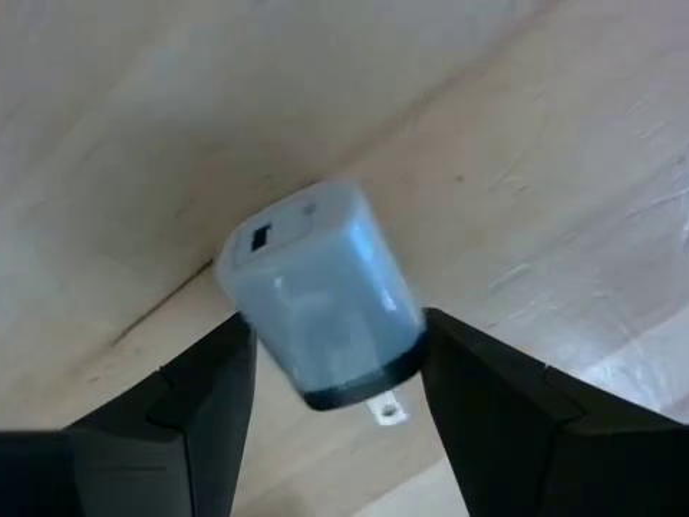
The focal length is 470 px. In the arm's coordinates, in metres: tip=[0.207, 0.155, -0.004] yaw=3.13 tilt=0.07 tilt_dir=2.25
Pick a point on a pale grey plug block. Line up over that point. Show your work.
Pale grey plug block: at (326, 310)
Where the gripper would land: (346, 333)
Error right in the image: about -0.006 m
Error up in the image: about 0.015 m
Image right, in the arm's axes = (cos(yaw), sin(yaw)) = (cos(3.13), sin(3.13)) = (-1.000, 0.012)
Image up, in the arm's axes = (-sin(yaw), cos(yaw)) = (-0.012, -1.000)
Move = error right * image right + error up * image up = -0.006 * (-1.000, 0.012) + 0.015 * (-0.012, -1.000) = (0.006, -0.015) m
New position = tip + move = (0.207, 0.155) + (0.006, -0.015) = (0.213, 0.140) m
Length of the move = sqrt(0.006^2 + (-0.015)^2) = 0.016 m
Lined up before moving (within 0.02 m)? 0.016 < 0.02, so yes
